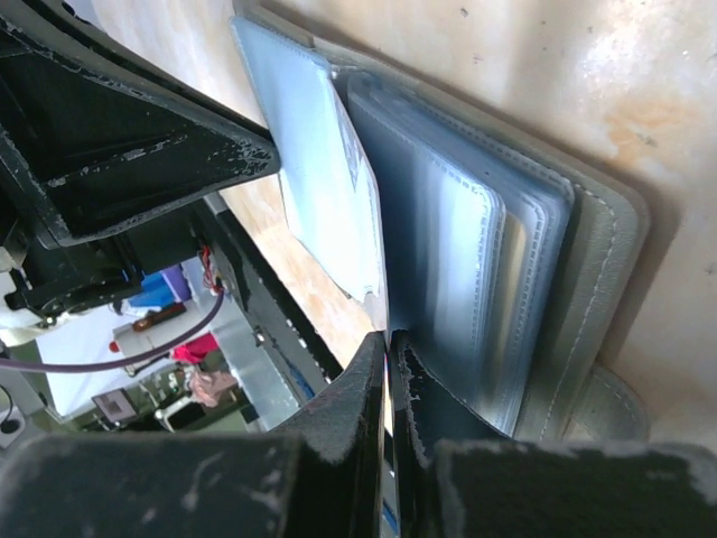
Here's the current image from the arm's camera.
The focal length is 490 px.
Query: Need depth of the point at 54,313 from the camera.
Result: About 41.7 cm.
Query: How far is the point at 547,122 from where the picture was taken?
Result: About 8.4 cm.
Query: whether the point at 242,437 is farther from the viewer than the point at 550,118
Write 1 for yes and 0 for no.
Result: 0
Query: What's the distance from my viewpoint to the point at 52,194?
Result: About 17.3 cm.
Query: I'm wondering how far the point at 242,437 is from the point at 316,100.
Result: About 12.2 cm.
